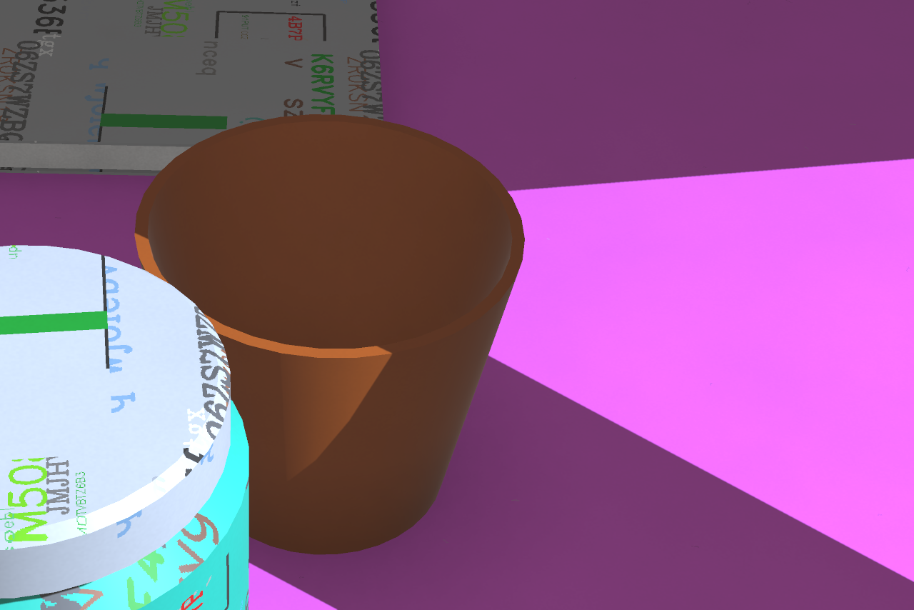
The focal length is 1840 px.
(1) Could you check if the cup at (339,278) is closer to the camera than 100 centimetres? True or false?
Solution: true
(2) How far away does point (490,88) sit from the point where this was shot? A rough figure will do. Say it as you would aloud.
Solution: sixty-two centimetres
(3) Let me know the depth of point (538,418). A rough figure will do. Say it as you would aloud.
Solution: fifty-one centimetres
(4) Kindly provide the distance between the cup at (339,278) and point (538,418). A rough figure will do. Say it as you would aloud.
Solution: seven centimetres
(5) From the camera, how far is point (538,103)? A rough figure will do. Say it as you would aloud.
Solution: sixty-two centimetres
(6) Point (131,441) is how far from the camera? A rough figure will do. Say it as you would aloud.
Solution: twenty-nine centimetres
